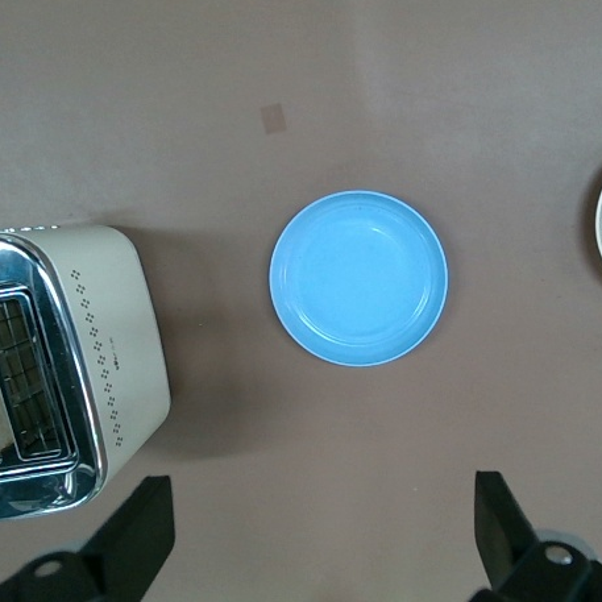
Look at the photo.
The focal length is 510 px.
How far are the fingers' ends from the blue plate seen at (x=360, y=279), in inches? 16.9 in
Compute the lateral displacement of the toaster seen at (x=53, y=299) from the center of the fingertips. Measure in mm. left 241 mm
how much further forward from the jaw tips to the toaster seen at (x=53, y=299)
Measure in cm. 25.4 cm
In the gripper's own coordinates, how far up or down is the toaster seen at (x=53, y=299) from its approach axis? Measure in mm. up 33 mm
